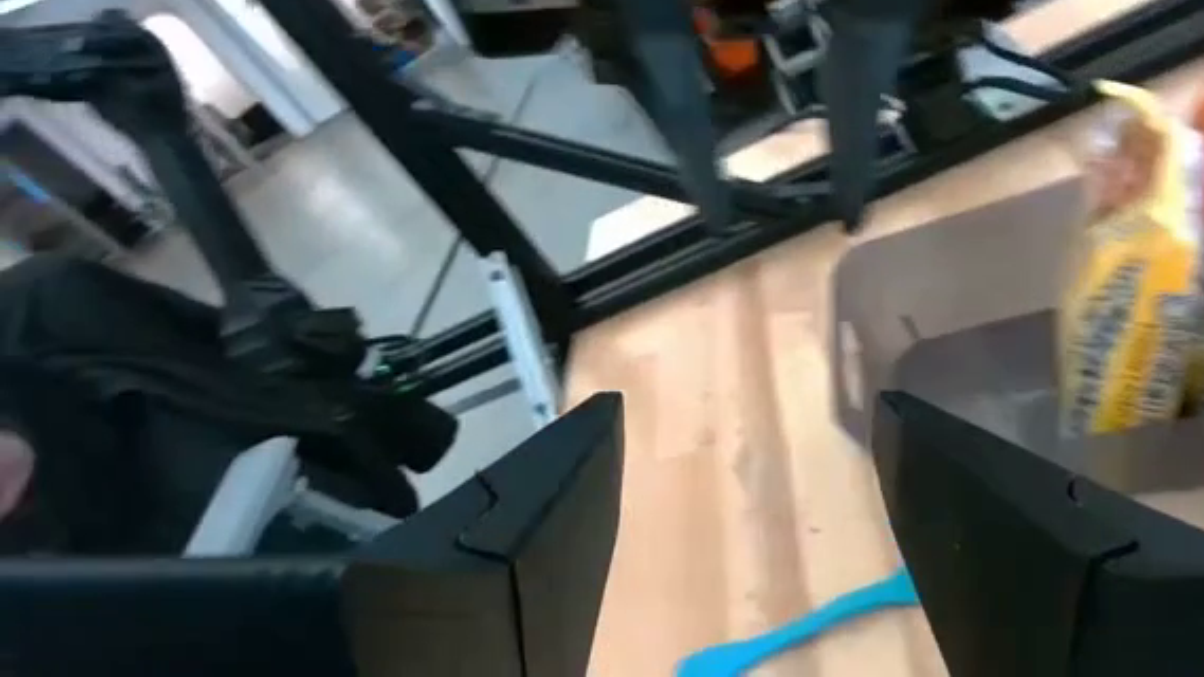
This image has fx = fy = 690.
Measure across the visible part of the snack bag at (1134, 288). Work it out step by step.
True size: about 12.8 cm
Endpoints: (1113, 429), (1162, 107)
Size in the image = sqrt((1162 - 1113)^2 + (429 - 107)^2) = 326 px
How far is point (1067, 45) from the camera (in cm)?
53.1
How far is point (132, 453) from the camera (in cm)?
92.8
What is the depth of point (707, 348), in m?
0.523
